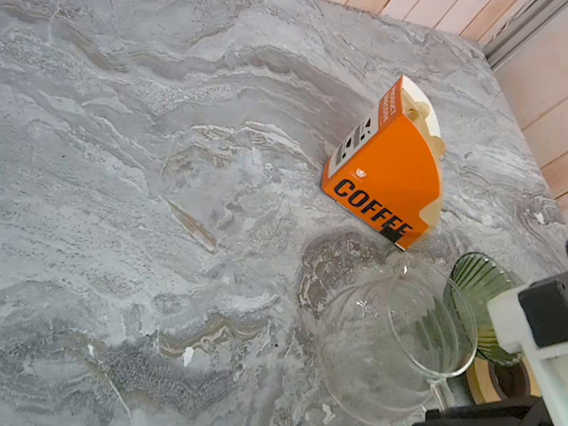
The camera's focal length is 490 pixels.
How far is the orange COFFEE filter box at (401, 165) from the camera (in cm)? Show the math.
Physical size ≈ 10.4 cm
Opposite edges: (357, 126), (442, 202)
Size in the image = √((442 - 357)² + (202 - 126)²) = 114 px
Depth = focal length × physical size / size in the image = 490 × 10.4 / 114 = 44.7 cm
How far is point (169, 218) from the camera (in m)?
0.38
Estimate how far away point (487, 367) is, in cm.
47.1
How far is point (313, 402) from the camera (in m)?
0.38
